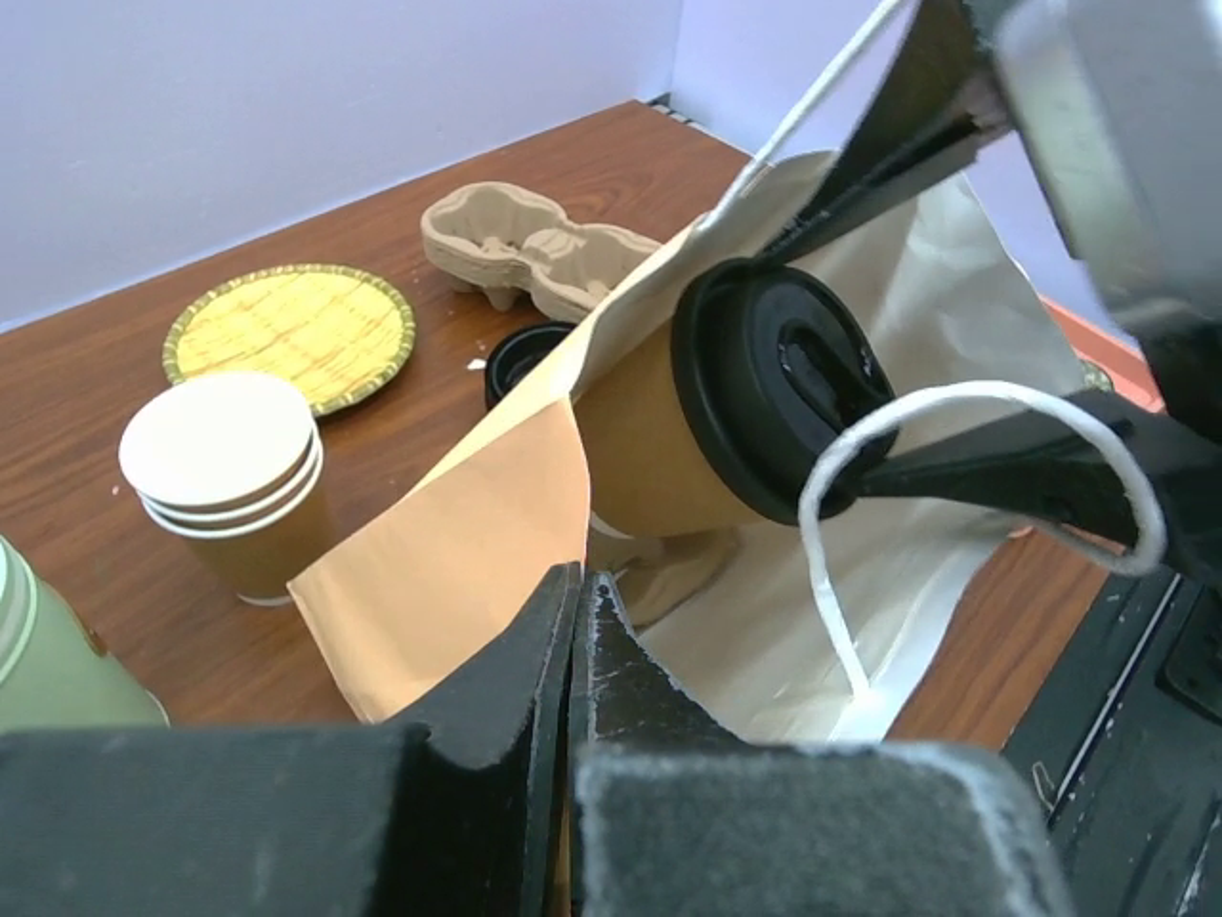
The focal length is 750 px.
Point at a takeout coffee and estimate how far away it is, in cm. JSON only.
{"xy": [707, 428], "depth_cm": 21.5}
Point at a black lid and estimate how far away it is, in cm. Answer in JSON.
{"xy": [778, 371], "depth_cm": 21.8}
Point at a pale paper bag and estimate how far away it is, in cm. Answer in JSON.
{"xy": [430, 581], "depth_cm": 19.7}
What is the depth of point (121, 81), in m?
0.538
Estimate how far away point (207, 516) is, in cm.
34.8
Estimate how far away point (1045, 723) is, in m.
0.428
